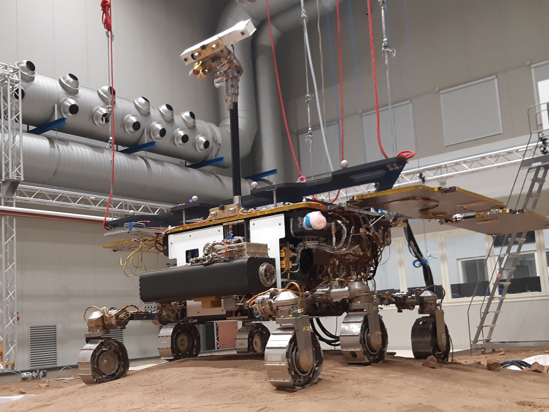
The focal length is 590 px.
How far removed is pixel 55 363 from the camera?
10.4 meters

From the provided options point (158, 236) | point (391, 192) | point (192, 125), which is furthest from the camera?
point (192, 125)

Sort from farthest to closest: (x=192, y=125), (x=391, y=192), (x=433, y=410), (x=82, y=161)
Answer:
(x=192, y=125) > (x=82, y=161) > (x=391, y=192) > (x=433, y=410)

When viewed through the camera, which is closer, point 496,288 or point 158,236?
point 158,236

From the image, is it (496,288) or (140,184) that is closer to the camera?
(496,288)

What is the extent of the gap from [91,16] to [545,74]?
9.45m

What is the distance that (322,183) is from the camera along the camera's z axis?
4.77m

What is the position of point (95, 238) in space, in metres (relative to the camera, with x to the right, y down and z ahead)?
(-3.64, 0.65, 11.80)

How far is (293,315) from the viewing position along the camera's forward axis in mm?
3818

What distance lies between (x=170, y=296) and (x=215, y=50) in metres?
2.15

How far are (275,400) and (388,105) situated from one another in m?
11.2

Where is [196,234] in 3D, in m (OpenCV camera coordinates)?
(-0.67, 0.24, 5.07)

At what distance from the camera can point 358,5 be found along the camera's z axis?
14.4 metres

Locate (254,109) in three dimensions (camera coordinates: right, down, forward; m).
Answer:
(-0.49, -2.30, 14.00)

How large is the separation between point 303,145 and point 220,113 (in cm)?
230

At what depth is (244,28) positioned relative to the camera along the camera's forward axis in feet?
16.2

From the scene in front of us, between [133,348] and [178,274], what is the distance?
8159 mm

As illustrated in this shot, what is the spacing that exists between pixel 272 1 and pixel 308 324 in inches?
423

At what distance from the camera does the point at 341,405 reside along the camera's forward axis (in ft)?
11.1

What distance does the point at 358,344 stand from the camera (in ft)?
14.6

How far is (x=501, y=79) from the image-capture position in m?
12.3

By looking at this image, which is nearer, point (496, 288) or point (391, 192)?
point (391, 192)

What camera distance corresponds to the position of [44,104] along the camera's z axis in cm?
994
